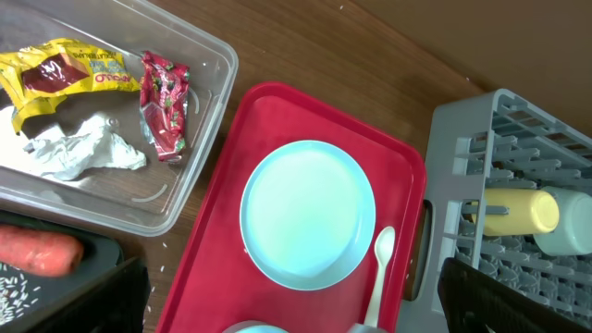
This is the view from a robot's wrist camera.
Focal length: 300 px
What left/right and up/down correction puts the red wrapper located at (165, 80) dead ahead of the jaws in mm? left 144 millimetres, up 14 millimetres
What left/right and up/down correction puts the yellow wrapper located at (62, 67) dead ahead of the jaws in mm? left 212 millimetres, up 35 millimetres
Should you shift left or right to be lined up with the white tissue wad located at (95, 148)? left
Estimate the camera's range to the red wrapper located at (165, 80). Use mm. 329 millimetres
Left or right of the gripper: the white spoon located at (385, 240)? right
from the fingertips, is the large pale blue plate located at (307, 203) under 200 millimetres away no
Would the gripper still be short of the white spoon located at (385, 240) after advancing 410 millimetres in the direction it points? no
